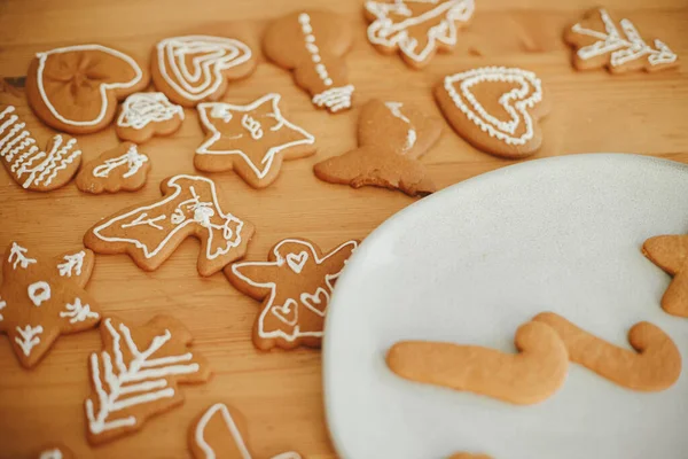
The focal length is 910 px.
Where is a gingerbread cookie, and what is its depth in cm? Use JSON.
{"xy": [490, 365], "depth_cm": 45.9}
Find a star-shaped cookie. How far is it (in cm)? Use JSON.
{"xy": [250, 140], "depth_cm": 55.4}
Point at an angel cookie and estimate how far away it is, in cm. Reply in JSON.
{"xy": [174, 227], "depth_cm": 51.7}
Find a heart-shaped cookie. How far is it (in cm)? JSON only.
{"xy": [495, 109], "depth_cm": 57.9}
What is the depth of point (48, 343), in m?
0.479
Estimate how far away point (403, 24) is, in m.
0.621
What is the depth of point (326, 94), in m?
0.582
